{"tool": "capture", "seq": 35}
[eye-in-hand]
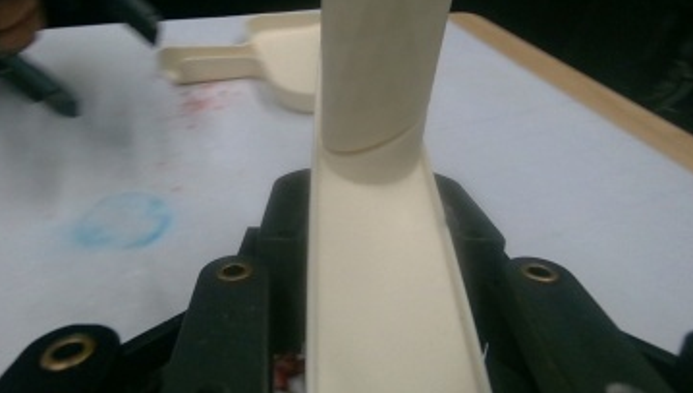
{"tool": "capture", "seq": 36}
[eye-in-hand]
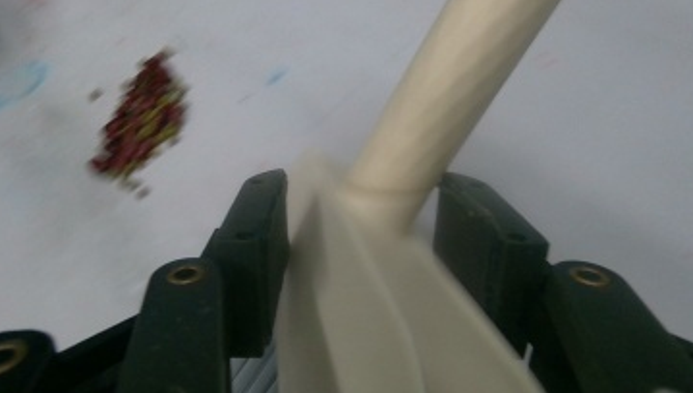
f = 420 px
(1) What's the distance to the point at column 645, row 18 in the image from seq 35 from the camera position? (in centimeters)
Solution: About 129.8 cm
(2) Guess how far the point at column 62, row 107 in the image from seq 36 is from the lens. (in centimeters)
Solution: About 26.7 cm
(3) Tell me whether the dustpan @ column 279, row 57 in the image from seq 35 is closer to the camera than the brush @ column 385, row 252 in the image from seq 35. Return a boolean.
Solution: False
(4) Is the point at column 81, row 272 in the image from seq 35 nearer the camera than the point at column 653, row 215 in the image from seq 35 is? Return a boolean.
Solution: True
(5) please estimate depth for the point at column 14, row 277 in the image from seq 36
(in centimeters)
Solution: About 20.4 cm
